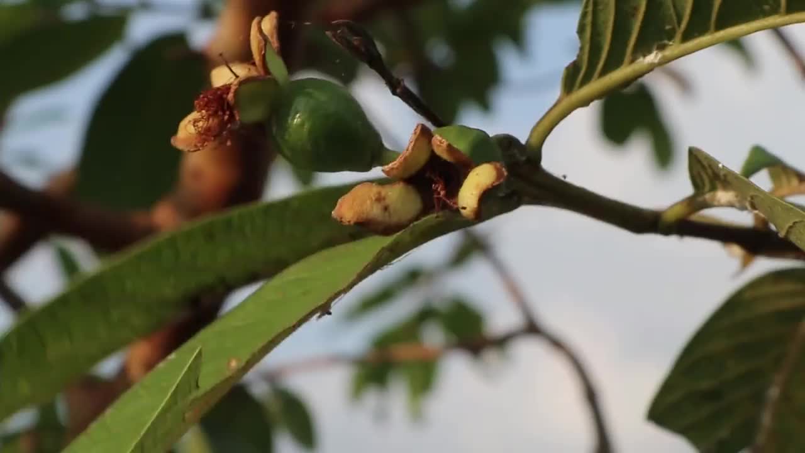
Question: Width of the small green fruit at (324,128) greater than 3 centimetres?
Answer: no

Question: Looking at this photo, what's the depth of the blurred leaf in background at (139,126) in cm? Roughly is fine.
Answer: 44

